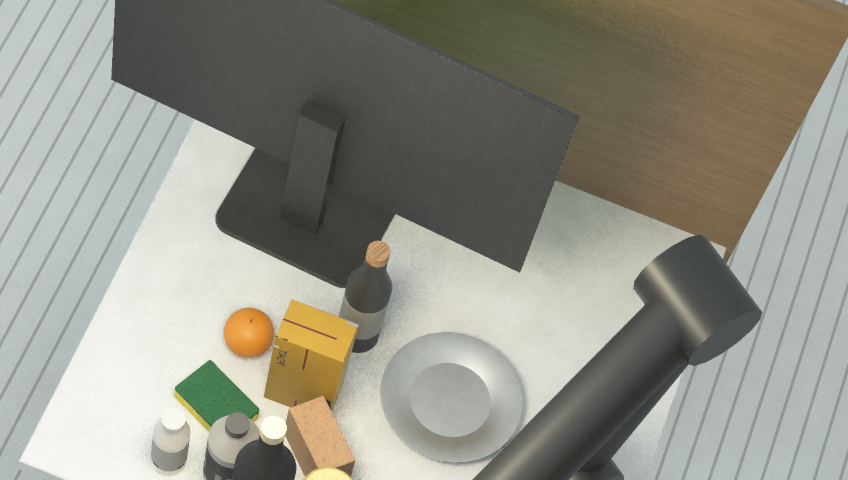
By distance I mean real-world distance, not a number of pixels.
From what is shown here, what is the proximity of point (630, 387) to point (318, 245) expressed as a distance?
67.1 cm

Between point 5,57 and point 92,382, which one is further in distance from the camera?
point 5,57

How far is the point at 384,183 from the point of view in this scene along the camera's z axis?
119.87 inches

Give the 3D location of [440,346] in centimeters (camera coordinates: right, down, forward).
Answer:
(2.3, 14.5, 311.8)

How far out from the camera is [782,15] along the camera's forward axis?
2.825 m

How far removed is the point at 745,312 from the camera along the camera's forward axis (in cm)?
263.1

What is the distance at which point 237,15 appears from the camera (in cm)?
288.1

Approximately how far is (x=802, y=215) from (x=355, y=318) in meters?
1.378

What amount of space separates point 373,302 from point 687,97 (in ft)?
1.629

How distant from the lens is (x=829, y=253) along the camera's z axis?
4122mm

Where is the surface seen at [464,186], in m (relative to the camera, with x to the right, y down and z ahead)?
(0.053, -0.069, 2.968)

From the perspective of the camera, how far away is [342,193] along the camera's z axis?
3217 mm

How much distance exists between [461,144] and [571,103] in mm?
287

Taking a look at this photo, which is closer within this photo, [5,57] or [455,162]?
[455,162]

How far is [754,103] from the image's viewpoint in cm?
298.6

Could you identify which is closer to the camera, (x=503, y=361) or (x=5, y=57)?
(x=503, y=361)

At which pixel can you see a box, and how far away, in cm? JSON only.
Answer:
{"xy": [317, 438], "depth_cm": 295.2}

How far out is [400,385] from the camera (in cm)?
308.1
